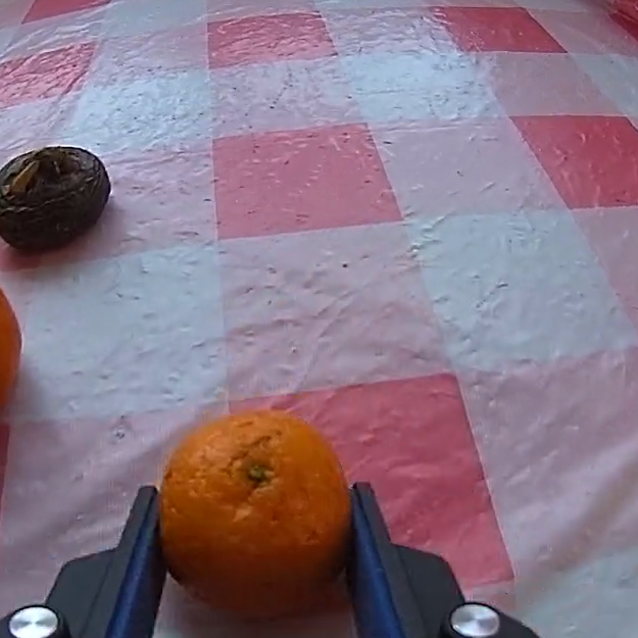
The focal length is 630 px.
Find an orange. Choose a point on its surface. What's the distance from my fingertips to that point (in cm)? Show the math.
Where the fingertips would meet: at (262, 524), depth ≈ 12.9 cm
Orange: at (253, 509), depth ≈ 10.0 cm
Ahead = object depth - fingertip depth = 10.0 - 12.9 = -2.9 cm
Right of the fingertips ≈ -0.2 cm
Down from the fingertips ≈ -1.1 cm
Total distance = √(ahead² + right² + down²) = √((-2.9)² + (-0.2)² + (-1.1)²) = 3.1 cm
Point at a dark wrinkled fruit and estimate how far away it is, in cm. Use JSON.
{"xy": [47, 208], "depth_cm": 18.0}
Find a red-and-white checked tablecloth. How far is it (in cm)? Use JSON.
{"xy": [465, 252], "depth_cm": 17.6}
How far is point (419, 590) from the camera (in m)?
0.088
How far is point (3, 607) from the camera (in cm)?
12.5
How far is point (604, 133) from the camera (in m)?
0.209
